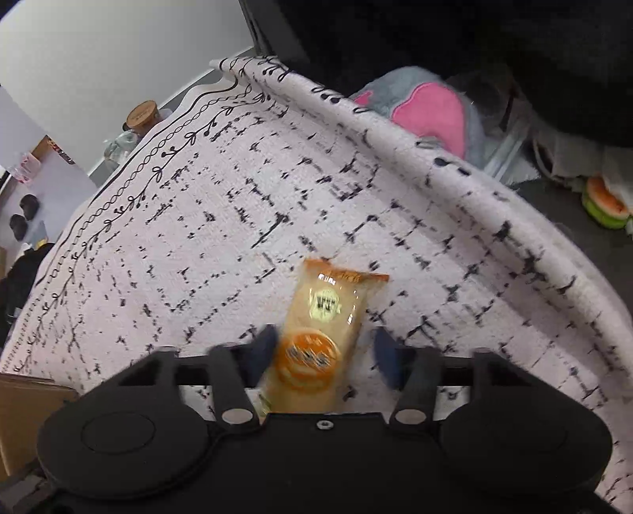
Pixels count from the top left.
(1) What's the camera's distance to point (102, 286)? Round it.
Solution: Roughly 20 cm from the viewpoint.
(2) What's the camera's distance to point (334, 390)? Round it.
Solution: Roughly 12 cm from the viewpoint.
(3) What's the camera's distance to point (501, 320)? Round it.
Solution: Roughly 14 cm from the viewpoint.
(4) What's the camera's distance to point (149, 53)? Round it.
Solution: Roughly 77 cm from the viewpoint.
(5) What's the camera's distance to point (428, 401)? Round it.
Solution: Roughly 6 cm from the viewpoint.
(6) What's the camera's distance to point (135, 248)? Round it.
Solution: Roughly 21 cm from the viewpoint.
